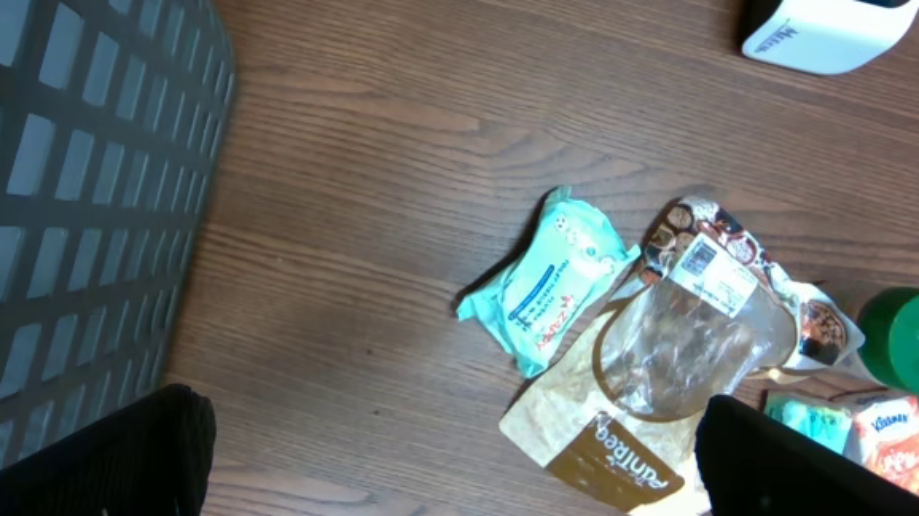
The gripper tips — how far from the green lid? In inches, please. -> Roughly 14.0 in.
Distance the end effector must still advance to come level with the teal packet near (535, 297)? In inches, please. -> Roughly 8.9 in.
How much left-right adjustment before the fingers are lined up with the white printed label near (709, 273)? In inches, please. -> Right by 7.0 in.
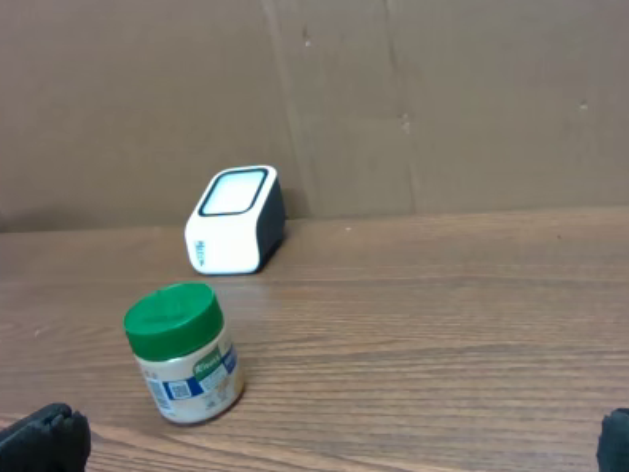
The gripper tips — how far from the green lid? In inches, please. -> Roughly 11.2 in.
